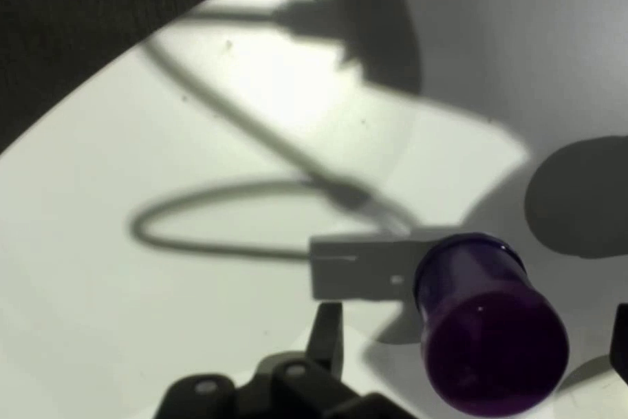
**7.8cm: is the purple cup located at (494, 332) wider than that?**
no

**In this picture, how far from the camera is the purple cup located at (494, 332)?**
0.139m

